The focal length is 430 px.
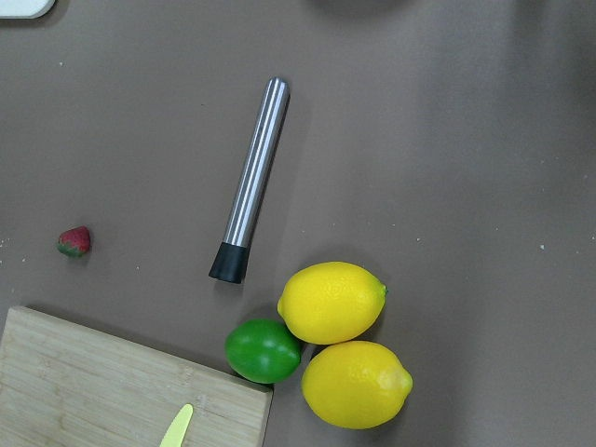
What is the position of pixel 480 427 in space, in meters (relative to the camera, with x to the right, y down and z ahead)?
(0.147, 0.167, 0.348)

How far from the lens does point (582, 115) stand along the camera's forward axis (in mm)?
355

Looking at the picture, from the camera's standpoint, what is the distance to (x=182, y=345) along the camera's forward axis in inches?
17.30

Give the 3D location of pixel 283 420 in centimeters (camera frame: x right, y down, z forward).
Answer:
(-1.4, 18.3, 39.7)

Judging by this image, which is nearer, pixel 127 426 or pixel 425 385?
pixel 425 385

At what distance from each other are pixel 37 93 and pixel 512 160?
559 mm

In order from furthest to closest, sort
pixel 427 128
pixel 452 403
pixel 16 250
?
1. pixel 16 250
2. pixel 427 128
3. pixel 452 403

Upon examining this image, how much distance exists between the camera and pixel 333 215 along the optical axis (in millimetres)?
409

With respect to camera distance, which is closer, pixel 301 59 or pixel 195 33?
pixel 301 59

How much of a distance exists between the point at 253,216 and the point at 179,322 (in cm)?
13.7

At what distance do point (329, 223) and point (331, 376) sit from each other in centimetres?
14.1

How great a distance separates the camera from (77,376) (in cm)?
45.6

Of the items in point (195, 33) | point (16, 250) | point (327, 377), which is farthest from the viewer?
point (16, 250)

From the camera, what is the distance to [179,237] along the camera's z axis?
45.7cm

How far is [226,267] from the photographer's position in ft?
1.336

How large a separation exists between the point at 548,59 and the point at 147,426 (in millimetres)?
500

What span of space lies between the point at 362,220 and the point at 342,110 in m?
0.111

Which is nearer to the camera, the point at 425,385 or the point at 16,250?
the point at 425,385

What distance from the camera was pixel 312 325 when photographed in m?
0.345

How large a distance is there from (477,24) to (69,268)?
49.8cm

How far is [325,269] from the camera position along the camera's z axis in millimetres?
357

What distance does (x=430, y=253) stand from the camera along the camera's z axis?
0.378 meters

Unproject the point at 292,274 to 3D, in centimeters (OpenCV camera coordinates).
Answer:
(-0.6, 5.0, 41.3)
